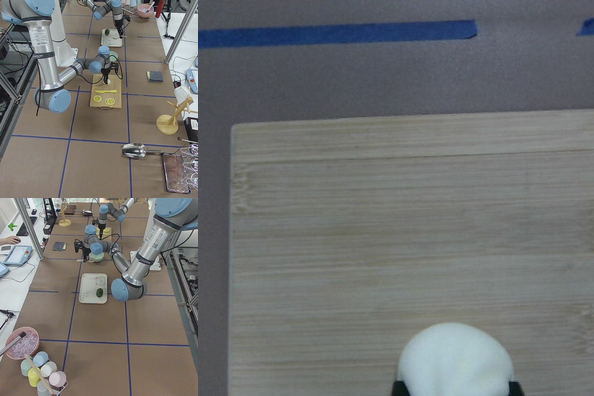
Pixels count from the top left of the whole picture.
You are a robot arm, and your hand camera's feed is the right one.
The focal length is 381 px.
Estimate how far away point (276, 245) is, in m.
0.168
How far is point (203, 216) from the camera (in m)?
0.185
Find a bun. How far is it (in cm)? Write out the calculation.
Position in the image: (456, 363)
Edges: (399, 359), (511, 359)
Size in the image = 511 - 399 = 112 px
Physical size: about 4.6 cm
Depth = focal length * physical size / size in the image = 381 * 4.6 / 112 = 15.6 cm
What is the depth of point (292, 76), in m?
0.192
